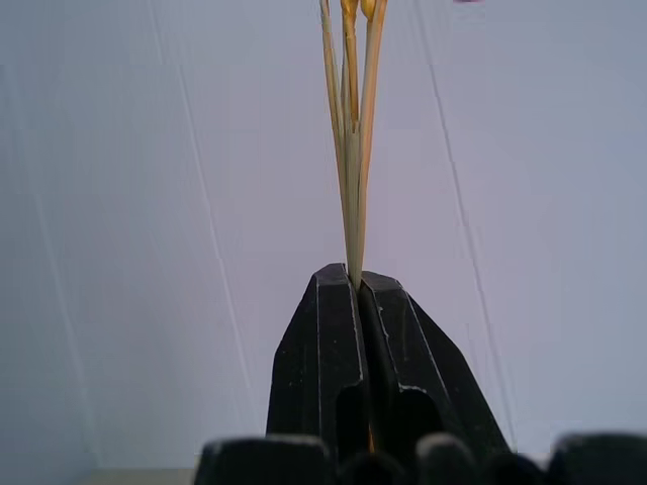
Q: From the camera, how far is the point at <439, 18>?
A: 21.6 inches
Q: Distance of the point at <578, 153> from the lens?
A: 20.7 inches
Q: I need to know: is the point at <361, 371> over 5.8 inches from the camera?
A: no
